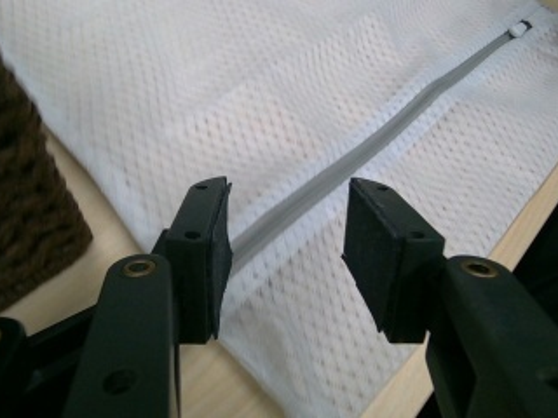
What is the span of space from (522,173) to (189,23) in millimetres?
228

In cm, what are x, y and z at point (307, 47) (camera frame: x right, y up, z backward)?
(1.9, 10.6, -25.0)

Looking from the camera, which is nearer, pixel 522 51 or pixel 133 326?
pixel 133 326

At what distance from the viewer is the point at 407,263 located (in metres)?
0.081

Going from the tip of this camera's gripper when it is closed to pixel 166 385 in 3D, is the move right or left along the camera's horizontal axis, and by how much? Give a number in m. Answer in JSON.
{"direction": "left", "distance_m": 0.019}

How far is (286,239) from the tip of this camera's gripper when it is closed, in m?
0.071

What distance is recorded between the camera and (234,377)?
0.498 feet

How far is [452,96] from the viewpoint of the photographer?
257 mm

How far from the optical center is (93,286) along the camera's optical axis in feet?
0.509

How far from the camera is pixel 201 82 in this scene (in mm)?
217

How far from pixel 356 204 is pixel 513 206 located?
0.165 metres

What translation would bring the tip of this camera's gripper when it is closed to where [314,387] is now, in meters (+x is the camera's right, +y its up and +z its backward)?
(0.009, -0.071, -0.043)

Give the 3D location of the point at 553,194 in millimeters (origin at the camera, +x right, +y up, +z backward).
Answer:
(167, 9, -236)

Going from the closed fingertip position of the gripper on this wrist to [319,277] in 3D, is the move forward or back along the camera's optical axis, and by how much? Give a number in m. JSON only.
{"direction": "forward", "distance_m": 0.064}

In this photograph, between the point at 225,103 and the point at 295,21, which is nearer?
the point at 225,103

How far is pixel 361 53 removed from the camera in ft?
0.852

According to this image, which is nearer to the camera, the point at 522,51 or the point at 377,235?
the point at 377,235

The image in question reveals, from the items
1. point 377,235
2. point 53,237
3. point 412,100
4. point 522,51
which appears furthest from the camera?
point 522,51

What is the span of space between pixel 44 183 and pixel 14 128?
0.083ft

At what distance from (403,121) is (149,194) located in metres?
0.157

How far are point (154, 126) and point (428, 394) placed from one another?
0.183 metres

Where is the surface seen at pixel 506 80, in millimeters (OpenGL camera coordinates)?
(164, 93, -279)

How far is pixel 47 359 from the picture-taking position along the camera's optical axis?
2.50 inches

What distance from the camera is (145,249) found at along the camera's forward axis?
0.546ft

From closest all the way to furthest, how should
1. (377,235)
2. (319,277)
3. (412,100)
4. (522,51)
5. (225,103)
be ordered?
1. (377,235)
2. (319,277)
3. (225,103)
4. (412,100)
5. (522,51)

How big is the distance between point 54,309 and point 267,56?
7.18 inches

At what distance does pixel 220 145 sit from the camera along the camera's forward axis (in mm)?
199
